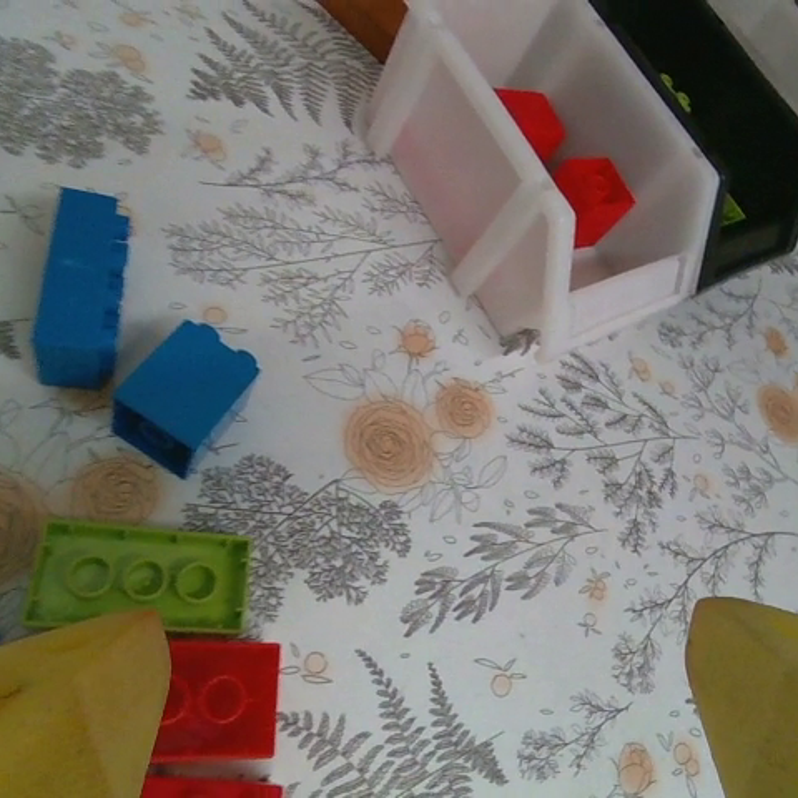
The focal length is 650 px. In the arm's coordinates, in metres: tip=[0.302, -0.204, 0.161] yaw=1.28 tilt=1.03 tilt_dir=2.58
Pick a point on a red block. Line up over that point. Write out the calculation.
Red block: at (218, 700)
Spot straight below the gripper: (260, 706)
Error right in the picture ≈ -0.013 m
Error up in the picture ≈ 0.000 m
Picture right, in the arm's axes = (cos(yaw), sin(yaw)) = (cos(1.28), sin(1.28)) = (0.287, 0.958)
Picture up, in the arm's axes = (-sin(yaw), cos(yaw)) = (-0.958, 0.287)
Move = error right × picture right + error up × picture up = -0.013 × (0.287, 0.958) + 0.000 × (-0.958, 0.287) = (-0.004, -0.012) m
Goal = tip + move = (0.302, -0.204) + (-0.004, -0.012) = (0.298, -0.216) m
Length of the move = √((-0.004)² + (-0.012)²) = 0.013 m
Lined up already (within 0.02 m)? 0.013 < 0.02, so yes
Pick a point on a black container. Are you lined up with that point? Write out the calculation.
Black container: at (742, 140)
Spot straight below the gripper: (260, 706)
Error right in the picture ≈ 0.261 m
Error up in the picture ≈ 0.329 m
Picture right, in the arm's axes = (cos(yaw), sin(yaw)) = (cos(1.28), sin(1.28)) = (0.287, 0.958)
Picture up, in the arm's axes = (-sin(yaw), cos(yaw)) = (-0.958, 0.287)
Move = error right × picture right + error up × picture up = 0.261 × (0.287, 0.958) + 0.329 × (-0.958, 0.287) = (-0.240, 0.344) m
Goal = tip + move = (0.302, -0.204) + (-0.240, 0.344) = (0.062, 0.140) m
Length of the move = √((-0.240)² + 0.344²) = 0.419 m
Lined up (within 0.02 m)? 0.419 ≥ 0.02, so no
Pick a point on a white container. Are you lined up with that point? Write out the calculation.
White container: at (451, 158)
Spot straight below the gripper: (260, 706)
Error right in the picture ≈ 0.056 m
Error up in the picture ≈ 0.228 m
Picture right, in the arm's axes = (cos(yaw), sin(yaw)) = (cos(1.28), sin(1.28)) = (0.287, 0.958)
Picture up, in the arm's axes = (-sin(yaw), cos(yaw)) = (-0.958, 0.287)
Move = error right × picture right + error up × picture up = 0.056 × (0.287, 0.958) + 0.228 × (-0.958, 0.287) = (-0.202, 0.119) m
Goal = tip + move = (0.302, -0.204) + (-0.202, 0.119) = (0.100, -0.085) m
Length of the move = √((-0.202)² + 0.119²) = 0.234 m
Lined up (within 0.02 m)? 0.234 ≥ 0.02, so no
